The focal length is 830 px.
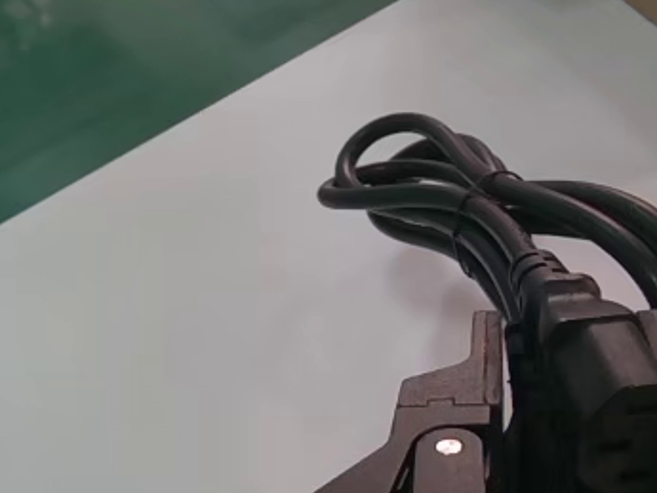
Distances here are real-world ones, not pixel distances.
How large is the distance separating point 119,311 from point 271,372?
10.0 cm

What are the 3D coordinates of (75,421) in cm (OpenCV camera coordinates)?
(-9.6, 6.9, 34.5)

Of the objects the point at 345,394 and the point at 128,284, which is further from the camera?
the point at 128,284

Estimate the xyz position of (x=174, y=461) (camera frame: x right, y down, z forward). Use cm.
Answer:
(-5.3, 7.6, 30.3)

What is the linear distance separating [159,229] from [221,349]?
101 millimetres

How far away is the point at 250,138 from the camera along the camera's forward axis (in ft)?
1.43

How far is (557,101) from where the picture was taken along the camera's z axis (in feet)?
1.13

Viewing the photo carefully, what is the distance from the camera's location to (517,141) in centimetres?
33.9

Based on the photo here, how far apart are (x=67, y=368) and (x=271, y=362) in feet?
0.34

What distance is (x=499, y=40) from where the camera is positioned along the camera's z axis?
15.64 inches

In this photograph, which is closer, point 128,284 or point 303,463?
point 303,463

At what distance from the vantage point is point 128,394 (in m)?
0.34

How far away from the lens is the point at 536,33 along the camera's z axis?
15.28 inches

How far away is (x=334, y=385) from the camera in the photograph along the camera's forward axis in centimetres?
29.2

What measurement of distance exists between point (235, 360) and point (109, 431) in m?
0.05

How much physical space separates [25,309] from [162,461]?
5.74 inches

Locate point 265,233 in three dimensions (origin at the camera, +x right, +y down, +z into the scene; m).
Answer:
(-0.025, -0.005, 0.373)

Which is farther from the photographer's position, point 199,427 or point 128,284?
point 128,284

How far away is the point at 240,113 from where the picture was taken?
0.46 m

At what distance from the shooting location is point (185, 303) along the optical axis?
1.198 ft
